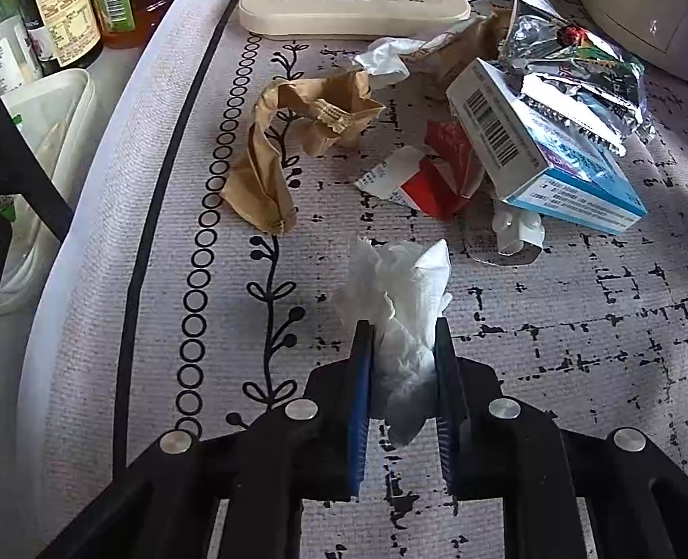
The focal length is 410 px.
> What distance separates the crumpled white tissue at (399, 295) from the camera? Tell me briefly.
Maybe 12.0 cm.
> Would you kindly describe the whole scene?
The view looks down on a surface covered by a light cloth with black printed lines, circles and leafy vines, where a black gripper reaches in from the bottom around a crumpled white tissue. Beyond it lie a twisted piece of brown paper, a red-and-white wrapper, a blue-and-white box and some shiny packaging. Bottles and a pale plastic container stand off to the left.
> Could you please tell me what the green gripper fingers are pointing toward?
The gripper fingers are actually black, and they point toward the scattered wrappers and packaging.
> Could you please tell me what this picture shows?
A black two-fingered gripper is at a crumpled white tissue on a patterned tablecloth, with scraps of packaging and a small box lying beyond it.
